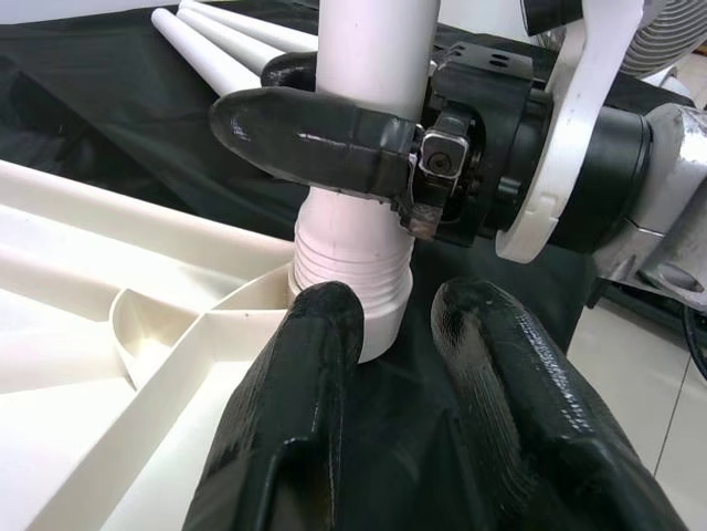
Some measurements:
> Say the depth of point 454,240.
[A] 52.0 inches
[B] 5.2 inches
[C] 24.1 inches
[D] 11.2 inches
B
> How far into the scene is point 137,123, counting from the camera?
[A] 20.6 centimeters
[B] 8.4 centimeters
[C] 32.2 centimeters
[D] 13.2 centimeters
C
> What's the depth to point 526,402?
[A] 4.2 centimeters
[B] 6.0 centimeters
B
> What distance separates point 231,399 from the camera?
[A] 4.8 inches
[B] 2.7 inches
B
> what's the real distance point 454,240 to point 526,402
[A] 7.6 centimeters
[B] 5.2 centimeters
A
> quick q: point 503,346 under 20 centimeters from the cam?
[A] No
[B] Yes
B
